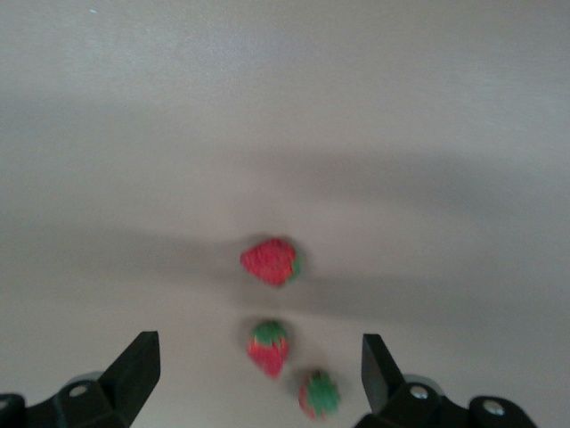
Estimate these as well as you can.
Would the berries @ (269, 345) remain out ahead of the end effector after it moves 4 centimeters forward?
Answer:
yes
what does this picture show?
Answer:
A wrist camera view of a few strawberries on a light surface near a black two-finger gripper.
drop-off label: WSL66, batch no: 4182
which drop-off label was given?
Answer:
WSL66
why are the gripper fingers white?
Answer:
They aren't, they're black.
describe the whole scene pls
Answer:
Three red strawberries with green tops sit on a plain pale grey surface, with soft shadow bands running across it. Two black gripper fingers with silver screws reach in from the bottom left and bottom right corners.
